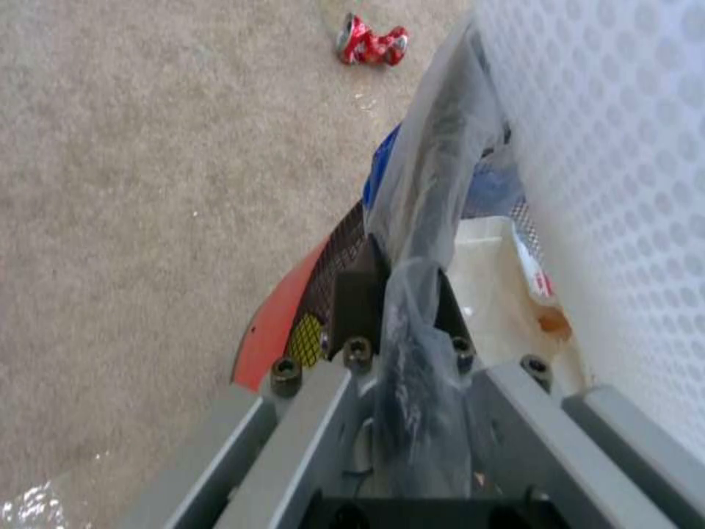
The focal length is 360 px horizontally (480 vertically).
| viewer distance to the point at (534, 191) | 133 millimeters. |
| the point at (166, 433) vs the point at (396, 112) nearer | The point at (166, 433). |
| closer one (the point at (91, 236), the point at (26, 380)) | The point at (26, 380). |
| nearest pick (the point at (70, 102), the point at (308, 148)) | The point at (70, 102). |
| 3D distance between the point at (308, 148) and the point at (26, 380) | 376 millimeters. |
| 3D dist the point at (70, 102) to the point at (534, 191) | 492 millimeters. |
